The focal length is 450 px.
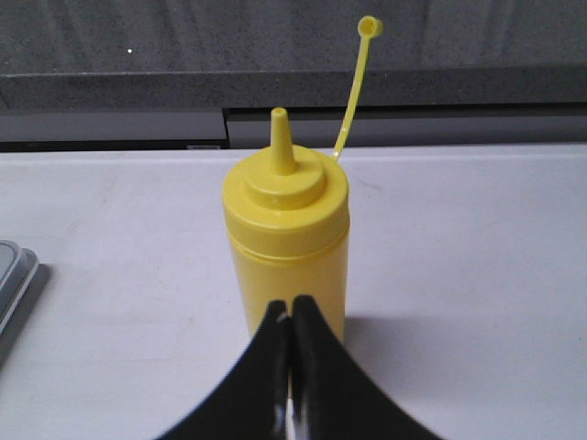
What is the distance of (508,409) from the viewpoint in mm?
292

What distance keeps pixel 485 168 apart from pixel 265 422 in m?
0.46

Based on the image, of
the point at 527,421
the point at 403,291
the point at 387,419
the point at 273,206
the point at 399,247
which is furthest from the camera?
the point at 399,247

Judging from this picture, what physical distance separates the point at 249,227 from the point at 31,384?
0.775 ft

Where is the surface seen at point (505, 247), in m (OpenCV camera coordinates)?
(0.185, 0.032, 0.391)

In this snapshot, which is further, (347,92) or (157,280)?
(347,92)

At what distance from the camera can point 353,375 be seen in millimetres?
78

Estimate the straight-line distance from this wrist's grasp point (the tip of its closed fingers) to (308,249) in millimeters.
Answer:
90

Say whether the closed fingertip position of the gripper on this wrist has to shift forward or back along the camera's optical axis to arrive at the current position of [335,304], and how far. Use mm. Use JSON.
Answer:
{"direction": "forward", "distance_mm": 133}

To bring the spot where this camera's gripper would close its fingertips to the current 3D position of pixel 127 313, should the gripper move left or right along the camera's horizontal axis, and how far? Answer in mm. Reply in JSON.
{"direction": "left", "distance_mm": 133}

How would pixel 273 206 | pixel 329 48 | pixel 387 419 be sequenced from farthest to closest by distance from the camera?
pixel 329 48, pixel 273 206, pixel 387 419

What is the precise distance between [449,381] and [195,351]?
0.18 m

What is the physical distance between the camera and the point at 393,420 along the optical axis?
65mm

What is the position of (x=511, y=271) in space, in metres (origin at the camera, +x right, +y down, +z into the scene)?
(0.180, 0.051, 0.372)

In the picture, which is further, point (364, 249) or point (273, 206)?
point (364, 249)

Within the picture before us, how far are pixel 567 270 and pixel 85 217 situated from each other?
1.420ft

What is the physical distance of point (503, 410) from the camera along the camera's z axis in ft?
0.96

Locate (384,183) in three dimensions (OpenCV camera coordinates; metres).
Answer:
(0.096, -0.026, 0.460)

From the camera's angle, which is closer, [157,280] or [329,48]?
[157,280]

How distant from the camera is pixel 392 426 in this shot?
2.48 inches

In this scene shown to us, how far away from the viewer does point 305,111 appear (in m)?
0.50

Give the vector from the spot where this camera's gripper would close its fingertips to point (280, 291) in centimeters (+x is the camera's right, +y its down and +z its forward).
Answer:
(-0.8, 0.9, 10.8)

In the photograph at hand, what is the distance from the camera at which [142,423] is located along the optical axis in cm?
30.3

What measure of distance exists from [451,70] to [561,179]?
155mm

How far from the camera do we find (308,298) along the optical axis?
111 millimetres

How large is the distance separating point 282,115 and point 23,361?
287mm

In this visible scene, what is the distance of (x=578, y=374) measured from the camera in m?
0.31
